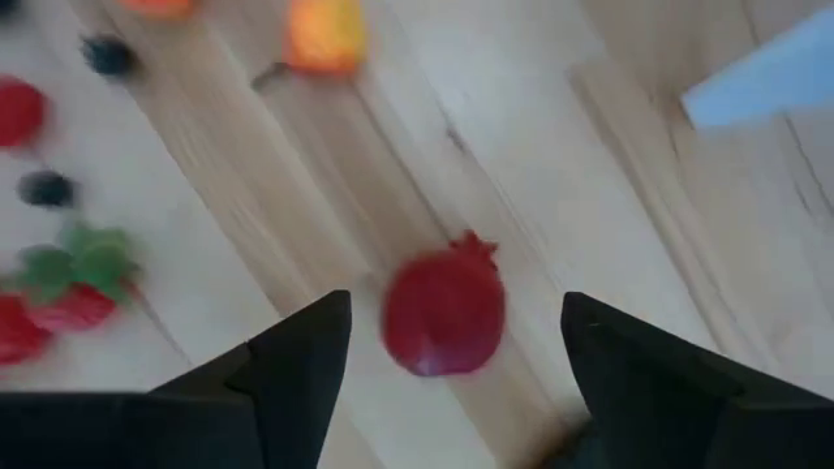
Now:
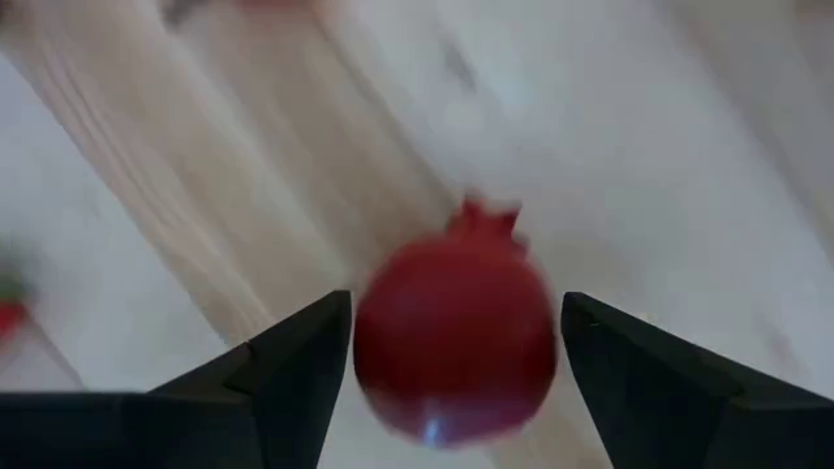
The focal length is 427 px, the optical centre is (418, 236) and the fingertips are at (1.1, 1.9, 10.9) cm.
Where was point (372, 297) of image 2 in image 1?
[391, 292]
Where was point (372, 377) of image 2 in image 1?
[390, 336]
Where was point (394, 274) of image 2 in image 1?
[408, 278]
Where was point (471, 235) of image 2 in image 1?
[464, 257]
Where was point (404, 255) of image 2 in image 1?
[416, 266]
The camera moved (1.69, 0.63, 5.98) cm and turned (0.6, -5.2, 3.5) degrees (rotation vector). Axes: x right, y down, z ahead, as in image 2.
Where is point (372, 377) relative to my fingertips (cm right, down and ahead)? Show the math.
In image 1: (390, 336)
Lens distortion: small
Corrected for the turn = (390, 336) rotated by (-0.6, 5.2, -3.5) degrees = (435, 341)
Disparity in x = 435 − 372 = 63 px
Pixels from centre = 435 − 418 = 17 px
Depth = (focal length × move right − pixels from centre × move ahead) / disparity = (427 × 1.69 − 17 × 5.98) / 63 = (721.63 − 101.66) / 63 = 619.97 / 63 = 9.8 cm
Right of the camera = (x − centre x) × depth / focal length = (372 − 418) × 9.8 / 427 = -1.1 cm
Down from the camera = (y − centre y) × depth / focal length = (377 − 236) × 9.8 / 427 = 3.2 cm
From the fingertips = (right, down, depth) − fingertips = (-1.1, 3.2, 9.8) − (1.1, 1.9, 10.9) = (-2.2, 1.3, -1.1) cm
Between the fingers? maybe
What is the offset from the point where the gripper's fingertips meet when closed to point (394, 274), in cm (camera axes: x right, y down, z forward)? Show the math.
In image 1: (408, 278)
Lens distortion: small
Corrected for the turn = (408, 278) rotated by (-0.6, 5.2, -3.5) degrees = (450, 282)
Disparity in x = 450 − 394 = 56 px
Pixels from centre = 450 − 418 = 32 px
Depth = (focal length × move right − pixels from centre × move ahead) / disparity = (427 × 1.69 − 32 × 5.98) / 56 = (721.63 − 191.36) / 56 = 530.27 / 56 = 9.5 cm
Right of the camera = (x − centre x) × depth / focal length = (394 − 418) × 9.5 / 427 = -0.5 cm
Down from the camera = (y − centre y) × depth / focal length = (274 − 236) × 9.5 / 427 = 0.8 cm
From the fingertips = (right, down, depth) − fingertips = (-0.5, 0.8, 9.5) − (1.1, 1.9, 10.9) = (-1.6, -1.1, -1.4) cm
Between the fingers? maybe
